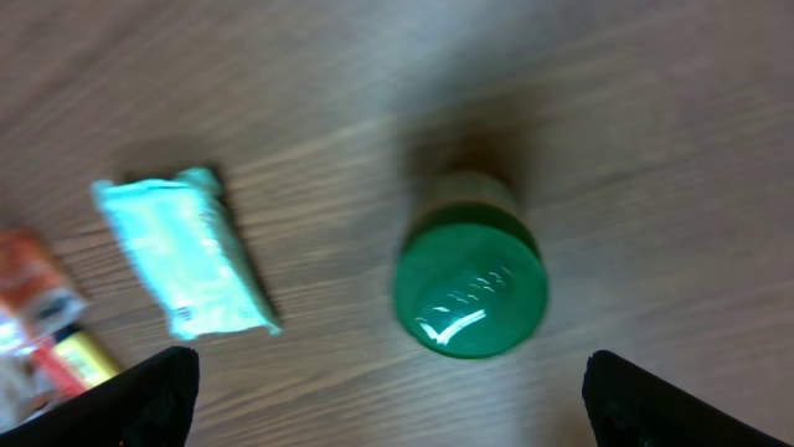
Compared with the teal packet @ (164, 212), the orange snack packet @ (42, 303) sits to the left in the photo.
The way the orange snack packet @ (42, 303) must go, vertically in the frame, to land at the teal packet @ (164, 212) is up.
